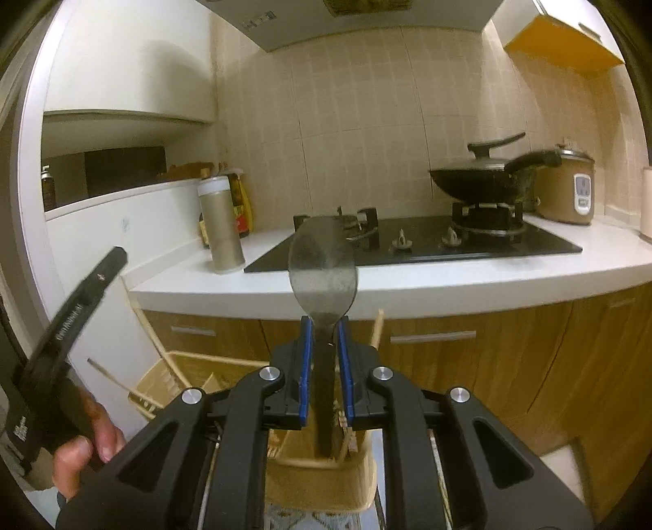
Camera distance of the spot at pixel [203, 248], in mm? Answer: It's about 810 mm away.
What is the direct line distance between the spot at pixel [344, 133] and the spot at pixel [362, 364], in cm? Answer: Roughly 88.2 cm.
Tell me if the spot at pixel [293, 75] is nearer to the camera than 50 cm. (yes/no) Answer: no
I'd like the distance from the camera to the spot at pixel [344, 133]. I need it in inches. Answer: That's 31.8 in.
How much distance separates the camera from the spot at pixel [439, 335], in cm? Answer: 35.2 cm, roughly.
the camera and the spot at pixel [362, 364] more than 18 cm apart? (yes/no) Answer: no
